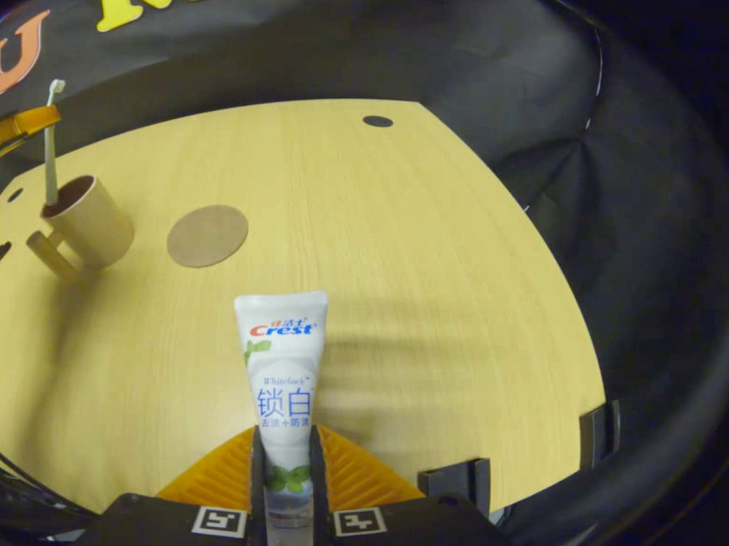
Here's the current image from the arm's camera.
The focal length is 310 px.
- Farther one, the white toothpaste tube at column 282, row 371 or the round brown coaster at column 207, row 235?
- the round brown coaster
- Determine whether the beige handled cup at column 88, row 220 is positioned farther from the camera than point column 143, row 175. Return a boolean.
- false
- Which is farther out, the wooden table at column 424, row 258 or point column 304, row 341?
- the wooden table at column 424, row 258
